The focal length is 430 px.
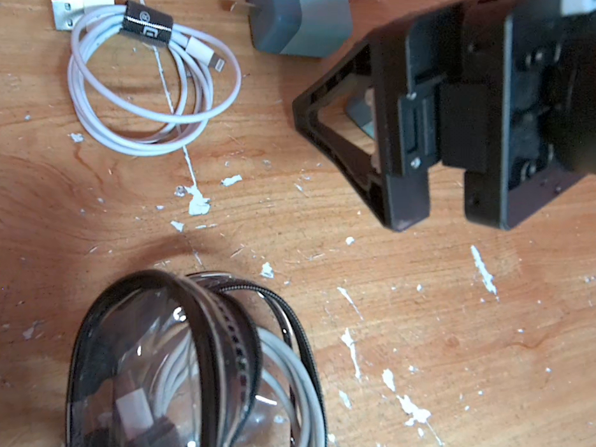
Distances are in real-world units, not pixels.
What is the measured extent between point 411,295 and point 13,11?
0.739 feet

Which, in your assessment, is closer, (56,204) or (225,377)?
(225,377)

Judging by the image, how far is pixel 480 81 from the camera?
0.141 metres

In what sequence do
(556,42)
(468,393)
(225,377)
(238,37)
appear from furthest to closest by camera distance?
(468,393)
(238,37)
(556,42)
(225,377)

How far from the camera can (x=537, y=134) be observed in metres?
0.145

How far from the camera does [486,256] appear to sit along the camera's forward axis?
10.73 inches

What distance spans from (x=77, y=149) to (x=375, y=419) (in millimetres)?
176

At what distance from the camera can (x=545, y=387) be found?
0.893ft

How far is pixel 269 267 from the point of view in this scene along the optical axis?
19.8cm

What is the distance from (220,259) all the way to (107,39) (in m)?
0.106

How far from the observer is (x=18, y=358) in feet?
0.446

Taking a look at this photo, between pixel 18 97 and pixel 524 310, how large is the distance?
0.934ft

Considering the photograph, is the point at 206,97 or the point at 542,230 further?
the point at 542,230

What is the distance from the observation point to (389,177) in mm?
161

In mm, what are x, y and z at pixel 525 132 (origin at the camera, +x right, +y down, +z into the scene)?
(64, -25, 141)

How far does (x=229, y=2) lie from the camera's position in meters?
0.221

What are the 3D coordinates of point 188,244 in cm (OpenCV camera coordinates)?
(-4.8, 0.9, 18.0)

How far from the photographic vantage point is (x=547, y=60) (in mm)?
140

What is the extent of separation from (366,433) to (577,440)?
0.468 feet

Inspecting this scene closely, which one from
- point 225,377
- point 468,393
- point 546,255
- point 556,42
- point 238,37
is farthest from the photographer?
point 546,255

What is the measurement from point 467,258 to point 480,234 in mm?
19

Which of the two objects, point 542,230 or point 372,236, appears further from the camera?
point 542,230

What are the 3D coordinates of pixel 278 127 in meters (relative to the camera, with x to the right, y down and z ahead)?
(-0.012, -0.045, 0.219)
